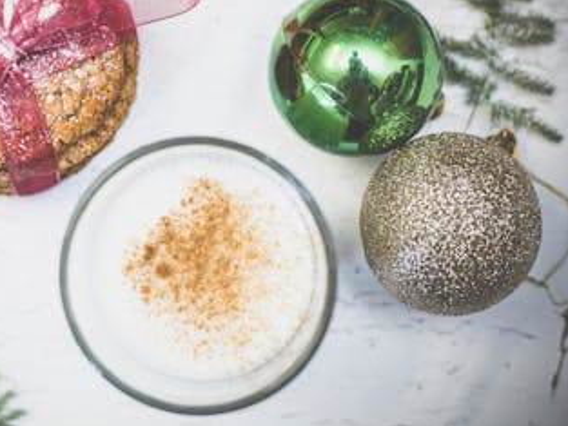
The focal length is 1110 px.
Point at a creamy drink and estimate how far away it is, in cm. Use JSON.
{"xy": [200, 274], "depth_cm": 38.5}
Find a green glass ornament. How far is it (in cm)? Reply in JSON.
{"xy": [356, 69], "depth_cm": 34.6}
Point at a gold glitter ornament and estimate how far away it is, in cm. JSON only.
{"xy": [450, 223], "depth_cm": 33.0}
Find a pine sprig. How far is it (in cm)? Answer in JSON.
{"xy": [499, 19], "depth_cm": 40.1}
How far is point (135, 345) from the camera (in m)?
0.39
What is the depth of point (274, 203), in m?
0.39
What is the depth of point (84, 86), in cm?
36.1
